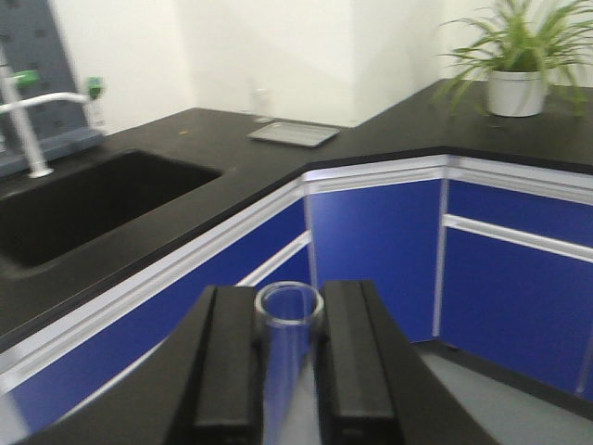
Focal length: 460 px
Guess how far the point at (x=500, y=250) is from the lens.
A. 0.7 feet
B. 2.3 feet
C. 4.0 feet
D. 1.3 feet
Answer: C
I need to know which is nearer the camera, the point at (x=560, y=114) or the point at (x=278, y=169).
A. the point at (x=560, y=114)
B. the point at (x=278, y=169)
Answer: B
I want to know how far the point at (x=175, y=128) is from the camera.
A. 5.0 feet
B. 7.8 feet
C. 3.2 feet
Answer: A
